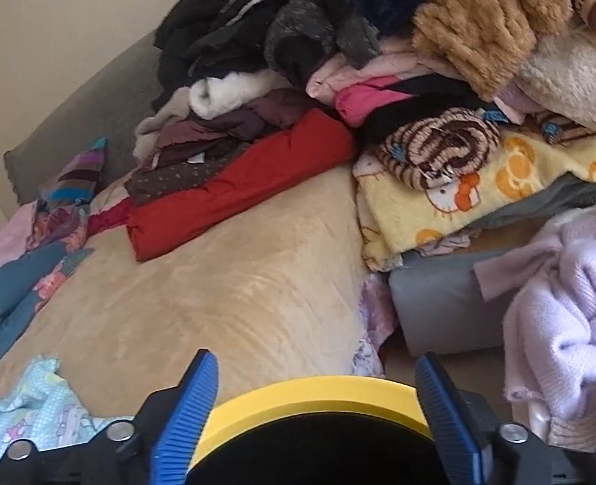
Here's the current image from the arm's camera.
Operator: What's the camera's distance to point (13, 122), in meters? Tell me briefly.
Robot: Approximately 1.82 m.
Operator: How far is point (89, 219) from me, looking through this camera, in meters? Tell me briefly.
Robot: 1.29 m, roughly.
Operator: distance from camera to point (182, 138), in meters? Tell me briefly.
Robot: About 0.78 m.
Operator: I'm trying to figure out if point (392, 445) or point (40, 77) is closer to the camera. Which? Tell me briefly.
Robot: Closer: point (392, 445)
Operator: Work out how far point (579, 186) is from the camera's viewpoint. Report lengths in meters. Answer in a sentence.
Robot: It's about 0.49 m away.
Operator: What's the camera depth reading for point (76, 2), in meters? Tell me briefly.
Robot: 1.33 m.
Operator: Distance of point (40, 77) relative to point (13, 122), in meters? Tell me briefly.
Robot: Best guess: 0.47 m.
